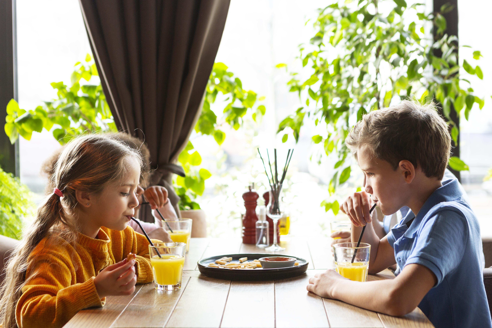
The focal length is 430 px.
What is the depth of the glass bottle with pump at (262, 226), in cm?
182.7
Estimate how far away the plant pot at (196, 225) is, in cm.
256.6
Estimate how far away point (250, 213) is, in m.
1.95
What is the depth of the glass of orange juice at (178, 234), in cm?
169.9
